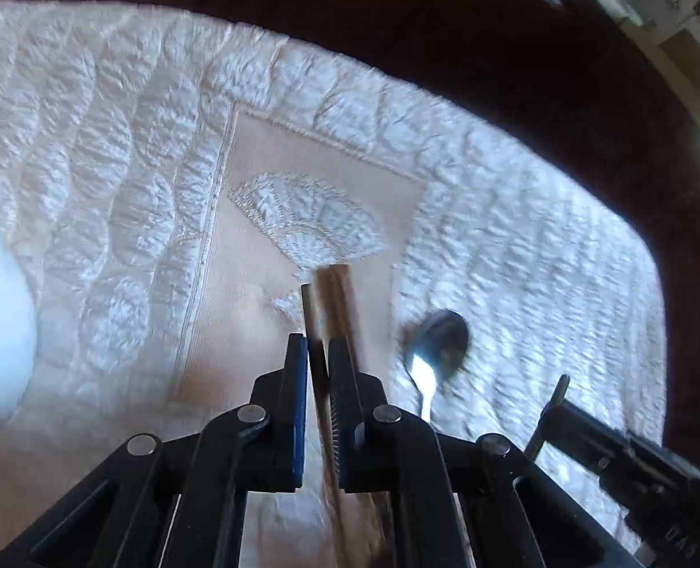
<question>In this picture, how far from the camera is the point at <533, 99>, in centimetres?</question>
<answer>76.2cm</answer>
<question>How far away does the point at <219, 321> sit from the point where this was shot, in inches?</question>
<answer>5.5in</answer>
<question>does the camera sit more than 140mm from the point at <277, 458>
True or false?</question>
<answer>false</answer>
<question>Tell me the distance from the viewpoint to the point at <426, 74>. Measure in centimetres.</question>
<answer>67.8cm</answer>
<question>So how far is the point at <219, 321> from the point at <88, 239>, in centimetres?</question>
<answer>7.0cm</answer>
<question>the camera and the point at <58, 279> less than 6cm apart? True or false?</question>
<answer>false</answer>
